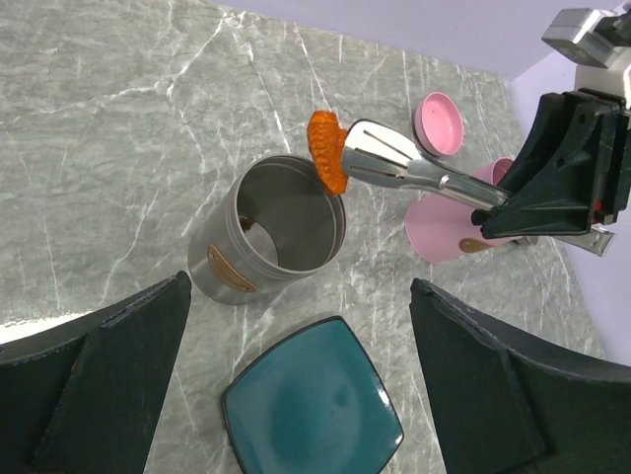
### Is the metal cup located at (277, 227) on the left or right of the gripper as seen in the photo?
left

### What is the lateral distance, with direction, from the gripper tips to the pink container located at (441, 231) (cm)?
right 18.1 centimetres

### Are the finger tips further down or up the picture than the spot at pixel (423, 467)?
up

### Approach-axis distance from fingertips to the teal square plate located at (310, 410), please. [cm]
~4.2 centimetres

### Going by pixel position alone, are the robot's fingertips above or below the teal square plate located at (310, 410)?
above

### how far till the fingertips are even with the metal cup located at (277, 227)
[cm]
~20.7 centimetres

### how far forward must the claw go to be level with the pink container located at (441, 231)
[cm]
~27.6 centimetres

